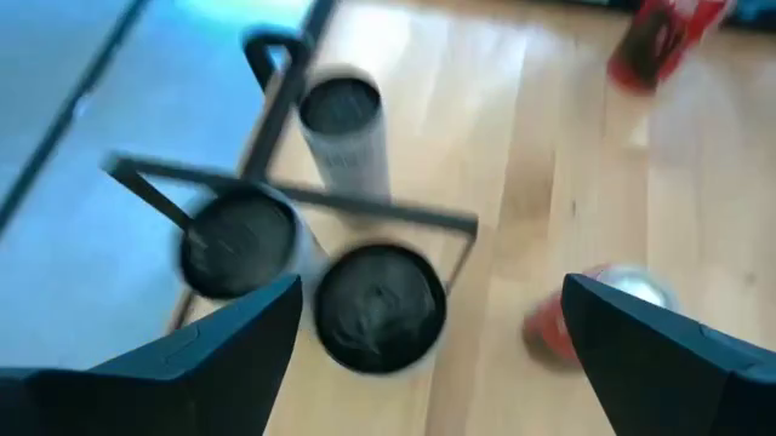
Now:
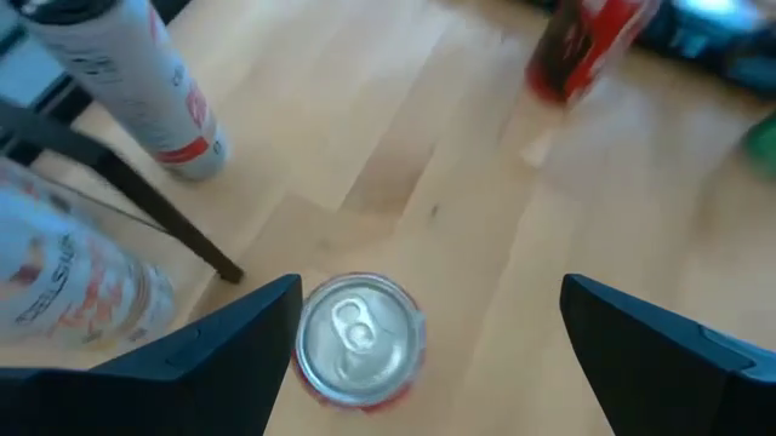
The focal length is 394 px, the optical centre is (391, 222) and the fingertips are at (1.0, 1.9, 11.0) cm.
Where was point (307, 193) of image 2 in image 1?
[467, 213]
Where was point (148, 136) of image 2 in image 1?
[355, 198]
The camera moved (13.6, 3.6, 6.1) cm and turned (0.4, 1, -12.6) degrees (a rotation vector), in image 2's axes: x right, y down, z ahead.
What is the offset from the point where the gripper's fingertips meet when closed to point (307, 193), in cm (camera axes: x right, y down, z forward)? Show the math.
In image 1: (467, 213)
Lens distortion: small
Corrected for the turn = (467, 213) rotated by (-0.4, -1, 12.6) degrees = (460, 232)
Shift in x = 460 - 307 = 153 px
Pixels from centre = 460 - 391 = 69 px
Depth = (focal length * move right - pixels from centre * move ahead) / shift = (394 * 13.6 - 69 * 6.1) / 153 = (5358.4 - 420.9) / 153 = 4937.5 / 153 = 32.3 cm
Right of the camera = (x - centre x) * depth / focal length = (307 - 391) * 32.3 / 394 = -6.9 cm
Down from the camera = (y - centre y) * depth / focal length = (193 - 222) * 32.3 / 394 = -2.4 cm
From the fingertips = (right, down, depth) - fingertips = (-6.9, -2.4, 32.3) - (1.0, 1.9, 11.0) = (-7.9, -4.3, 21.3) cm
Between the fingers? no
